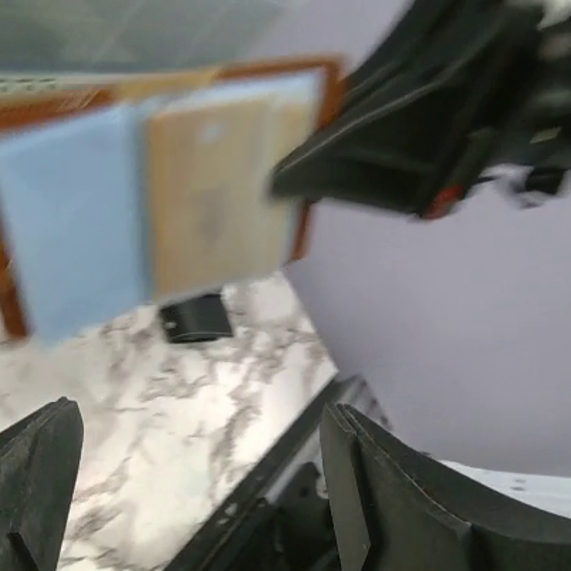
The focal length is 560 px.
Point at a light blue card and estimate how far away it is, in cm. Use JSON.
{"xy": [64, 179], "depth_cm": 19.0}
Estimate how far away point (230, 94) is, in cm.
21.3
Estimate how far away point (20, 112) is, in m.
0.171
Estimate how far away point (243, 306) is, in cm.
62.4
